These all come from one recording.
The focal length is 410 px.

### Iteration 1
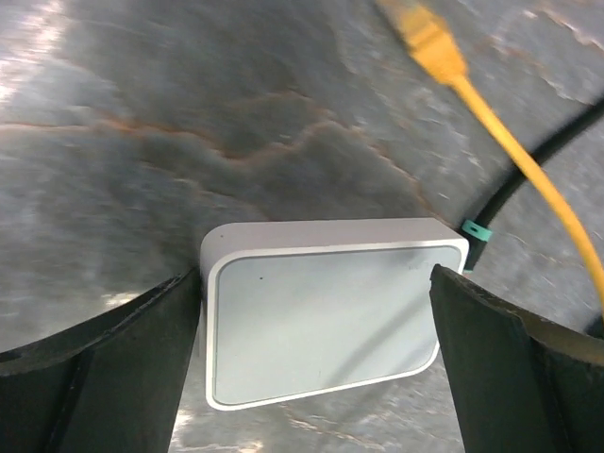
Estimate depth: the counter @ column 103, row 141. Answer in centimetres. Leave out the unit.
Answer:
12.5
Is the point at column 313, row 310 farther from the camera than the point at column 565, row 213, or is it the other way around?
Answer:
point at column 565, row 213
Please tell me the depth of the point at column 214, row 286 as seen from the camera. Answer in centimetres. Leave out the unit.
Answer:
13.4

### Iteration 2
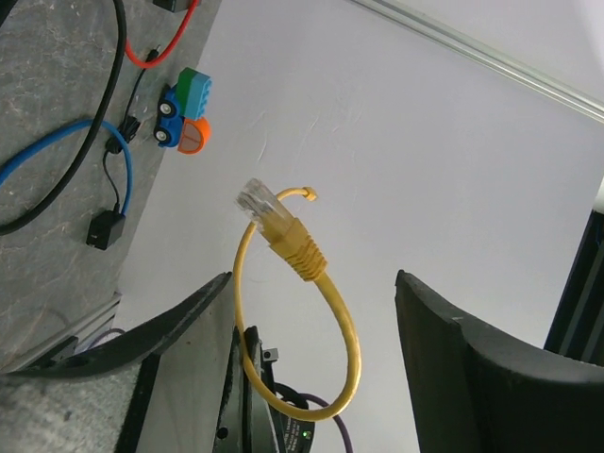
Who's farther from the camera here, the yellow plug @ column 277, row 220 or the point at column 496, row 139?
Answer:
point at column 496, row 139
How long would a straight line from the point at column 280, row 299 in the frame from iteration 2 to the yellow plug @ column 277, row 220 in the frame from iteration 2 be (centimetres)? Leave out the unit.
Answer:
71.9

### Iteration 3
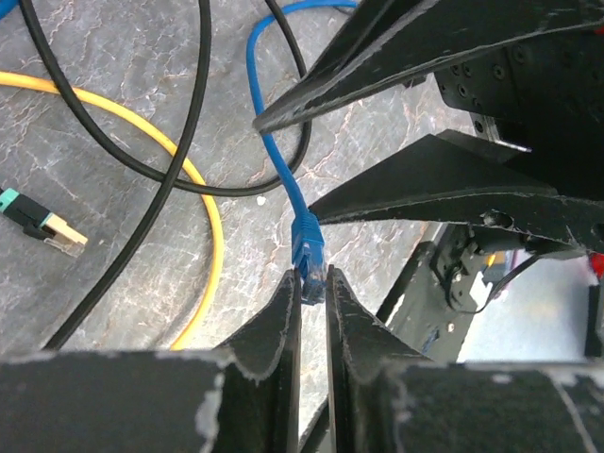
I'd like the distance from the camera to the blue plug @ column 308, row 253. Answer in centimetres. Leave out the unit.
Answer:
15.1
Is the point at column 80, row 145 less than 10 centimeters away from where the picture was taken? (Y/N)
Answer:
N.
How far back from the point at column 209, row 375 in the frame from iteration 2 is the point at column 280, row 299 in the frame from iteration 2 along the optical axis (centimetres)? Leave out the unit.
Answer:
74.6
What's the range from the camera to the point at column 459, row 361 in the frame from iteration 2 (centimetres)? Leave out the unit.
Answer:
7.5
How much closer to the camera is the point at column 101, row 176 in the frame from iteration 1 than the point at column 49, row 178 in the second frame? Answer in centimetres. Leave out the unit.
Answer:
25.5
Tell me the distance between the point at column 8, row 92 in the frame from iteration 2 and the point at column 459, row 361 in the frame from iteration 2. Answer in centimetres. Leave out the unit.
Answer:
33.5
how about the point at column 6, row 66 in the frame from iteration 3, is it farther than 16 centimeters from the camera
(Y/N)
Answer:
Y.
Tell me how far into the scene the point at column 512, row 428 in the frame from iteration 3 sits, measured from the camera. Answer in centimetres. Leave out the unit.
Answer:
3.0
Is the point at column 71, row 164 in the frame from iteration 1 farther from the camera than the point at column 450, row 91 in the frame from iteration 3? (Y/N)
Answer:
N.
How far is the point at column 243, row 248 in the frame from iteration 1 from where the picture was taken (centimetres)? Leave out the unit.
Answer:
13.3
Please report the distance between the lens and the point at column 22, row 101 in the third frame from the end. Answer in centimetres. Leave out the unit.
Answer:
11.5
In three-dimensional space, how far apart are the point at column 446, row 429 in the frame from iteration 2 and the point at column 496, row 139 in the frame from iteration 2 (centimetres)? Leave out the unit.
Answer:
92.4
